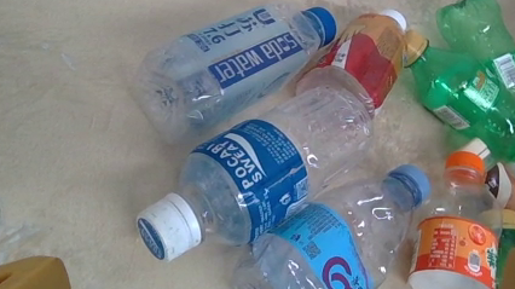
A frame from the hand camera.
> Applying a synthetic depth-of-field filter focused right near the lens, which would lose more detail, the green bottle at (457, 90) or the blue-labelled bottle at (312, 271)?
the green bottle
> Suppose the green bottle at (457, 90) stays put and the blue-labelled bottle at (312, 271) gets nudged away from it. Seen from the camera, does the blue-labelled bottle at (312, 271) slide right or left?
left
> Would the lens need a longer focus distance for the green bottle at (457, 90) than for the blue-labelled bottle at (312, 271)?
yes
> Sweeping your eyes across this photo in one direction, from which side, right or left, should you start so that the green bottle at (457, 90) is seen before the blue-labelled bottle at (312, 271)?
right
